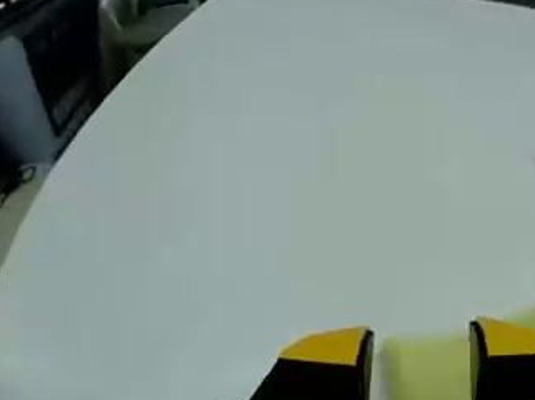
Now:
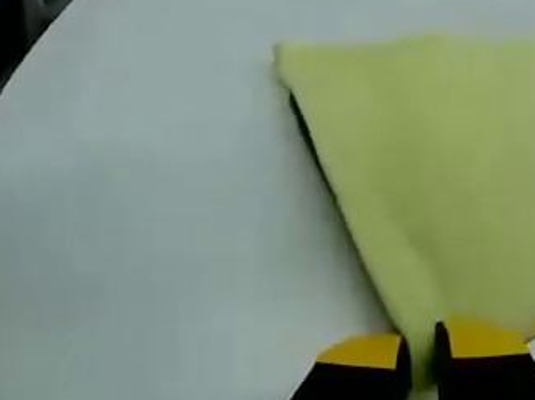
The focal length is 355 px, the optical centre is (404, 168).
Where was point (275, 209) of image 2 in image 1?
out of view
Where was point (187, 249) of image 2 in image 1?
out of view
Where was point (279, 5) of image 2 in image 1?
[382, 213]
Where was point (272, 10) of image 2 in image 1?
[372, 227]
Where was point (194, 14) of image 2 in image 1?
[255, 203]
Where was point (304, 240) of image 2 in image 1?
out of view
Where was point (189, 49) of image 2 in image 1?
[247, 303]
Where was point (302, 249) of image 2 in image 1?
out of view
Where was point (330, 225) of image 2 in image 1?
out of view
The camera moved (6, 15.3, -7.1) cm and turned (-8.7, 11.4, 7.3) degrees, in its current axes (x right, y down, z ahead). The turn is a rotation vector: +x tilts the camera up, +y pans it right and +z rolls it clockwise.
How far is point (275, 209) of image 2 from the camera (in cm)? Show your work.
Match in image 1: out of view, so can't triangulate
Depth ~ 15.4 cm
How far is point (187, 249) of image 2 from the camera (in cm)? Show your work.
Match in image 1: out of view, so can't triangulate
Depth ~ 13.0 cm
